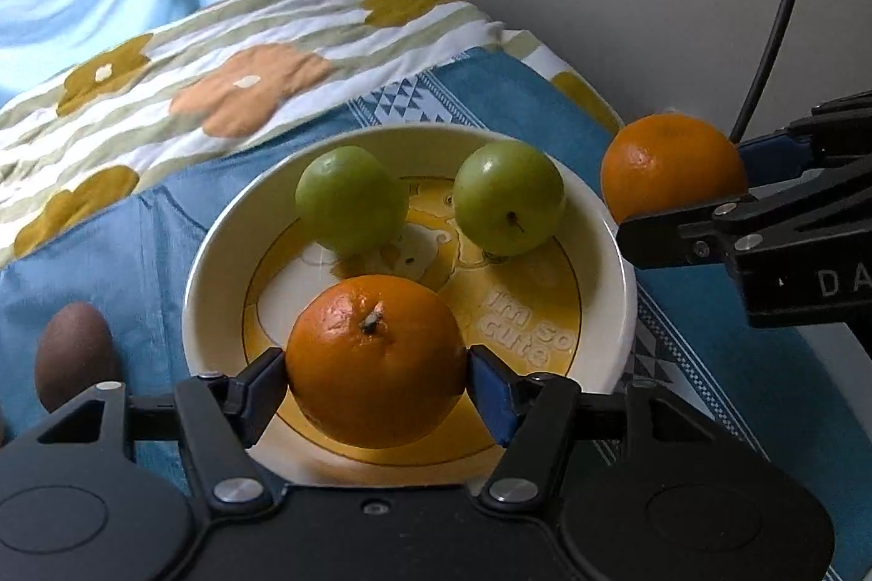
Question: The orange near (375, 352) is where the cream ceramic bowl near (226, 315) has to end up. Which way does it move, left or right?
Answer: right

Question: Moving the orange near (375, 352) so it sits at the cream ceramic bowl near (226, 315): farther from the camera, or closer to the camera?
Answer: farther

Question: Is the width of the orange near (375, 352) under 10 cm? Reply YES or NO.
Answer: YES

